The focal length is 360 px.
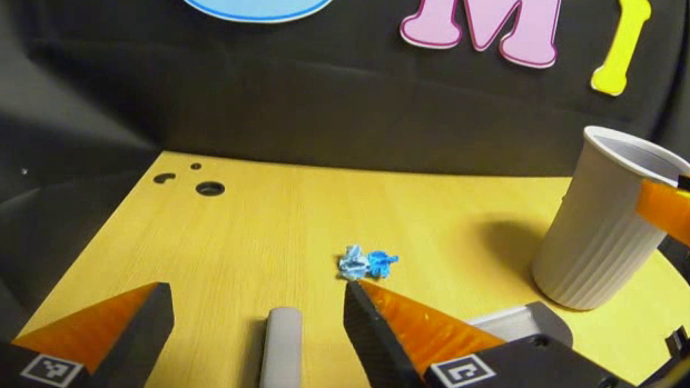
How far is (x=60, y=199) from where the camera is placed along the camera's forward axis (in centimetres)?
61.6

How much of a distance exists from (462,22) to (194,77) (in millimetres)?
516

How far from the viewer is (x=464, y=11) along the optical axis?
0.549m

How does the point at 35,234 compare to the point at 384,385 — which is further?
the point at 35,234

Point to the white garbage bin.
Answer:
(600,221)

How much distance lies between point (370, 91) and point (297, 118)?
15.1 centimetres

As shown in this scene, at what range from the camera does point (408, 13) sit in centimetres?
54.4

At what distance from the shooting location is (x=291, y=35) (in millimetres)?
547

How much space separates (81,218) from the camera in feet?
2.168

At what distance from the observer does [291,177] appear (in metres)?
0.739

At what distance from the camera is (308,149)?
718 mm

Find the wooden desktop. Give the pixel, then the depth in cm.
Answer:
(260, 221), 59.6 cm

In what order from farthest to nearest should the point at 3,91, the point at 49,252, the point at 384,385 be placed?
the point at 49,252, the point at 3,91, the point at 384,385

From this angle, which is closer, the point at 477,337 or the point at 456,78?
the point at 477,337

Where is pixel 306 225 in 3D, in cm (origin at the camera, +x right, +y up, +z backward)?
(-6.4, -6.1, -60.8)

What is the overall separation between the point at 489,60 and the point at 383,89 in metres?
0.226

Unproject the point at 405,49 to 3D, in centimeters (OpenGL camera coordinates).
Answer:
(12.1, 28.6, -58.9)

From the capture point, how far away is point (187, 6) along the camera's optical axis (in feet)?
1.557

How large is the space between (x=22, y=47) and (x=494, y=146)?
3.418ft
